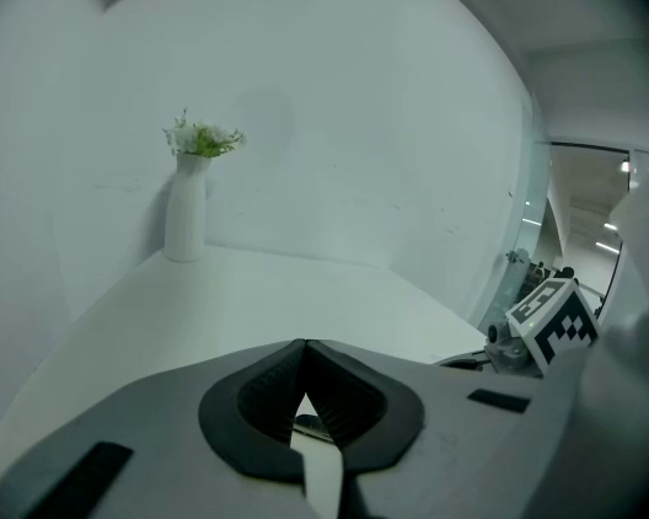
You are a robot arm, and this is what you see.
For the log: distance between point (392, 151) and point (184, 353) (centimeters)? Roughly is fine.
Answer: 77
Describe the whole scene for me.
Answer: A gripper with black fingers points toward a white table, where a white vase holding white flowers and greenery stands near a pale wall. On the right is a box-like object with black and white marker patterns, and behind it an opening leads to another area with ceiling lights.
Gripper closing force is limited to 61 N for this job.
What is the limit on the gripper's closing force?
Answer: 61 N
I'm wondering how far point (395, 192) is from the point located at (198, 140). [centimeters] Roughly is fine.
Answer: 63
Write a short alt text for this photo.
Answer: A black-tipped gripper faces a white table with a white vase of flowers against a plain wall.
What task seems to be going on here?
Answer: It isn't clear, but the gripper may be about to work at the table, since nothing is clearly held in it.
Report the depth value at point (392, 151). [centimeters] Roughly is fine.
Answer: 59
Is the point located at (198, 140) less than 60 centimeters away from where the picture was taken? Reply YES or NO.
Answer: YES
